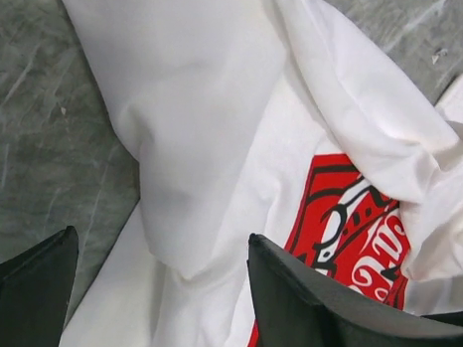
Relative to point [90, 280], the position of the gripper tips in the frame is higher.
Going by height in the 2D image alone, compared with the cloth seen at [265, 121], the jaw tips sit lower.
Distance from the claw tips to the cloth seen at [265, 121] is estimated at 12.0cm.
